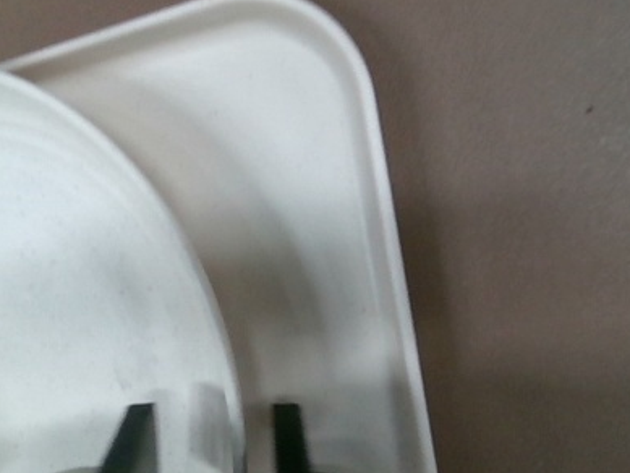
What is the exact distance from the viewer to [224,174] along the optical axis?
161 millimetres

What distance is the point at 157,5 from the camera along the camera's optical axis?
17.0 cm

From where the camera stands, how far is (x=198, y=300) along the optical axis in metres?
0.165

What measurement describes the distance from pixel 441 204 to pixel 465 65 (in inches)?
1.31

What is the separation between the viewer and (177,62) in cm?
16.2

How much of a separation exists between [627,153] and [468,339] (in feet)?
0.178

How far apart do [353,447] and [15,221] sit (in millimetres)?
119

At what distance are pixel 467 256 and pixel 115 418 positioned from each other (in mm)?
108

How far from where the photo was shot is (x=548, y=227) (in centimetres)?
14.7

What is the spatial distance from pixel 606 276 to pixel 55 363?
0.151 meters

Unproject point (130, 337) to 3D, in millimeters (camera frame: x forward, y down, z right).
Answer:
(175, 29, -52)

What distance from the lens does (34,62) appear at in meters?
0.171

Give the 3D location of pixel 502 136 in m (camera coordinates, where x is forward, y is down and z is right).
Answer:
(0.148, -0.023, 0.043)

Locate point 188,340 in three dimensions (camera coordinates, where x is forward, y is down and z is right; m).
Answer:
(0.168, 0.028, -0.034)

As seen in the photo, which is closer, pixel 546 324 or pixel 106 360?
pixel 546 324

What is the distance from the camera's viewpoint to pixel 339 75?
0.490ft

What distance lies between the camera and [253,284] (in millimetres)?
162

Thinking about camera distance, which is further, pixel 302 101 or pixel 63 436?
pixel 63 436

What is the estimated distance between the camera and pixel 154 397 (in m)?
0.174

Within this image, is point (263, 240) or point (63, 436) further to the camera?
point (63, 436)
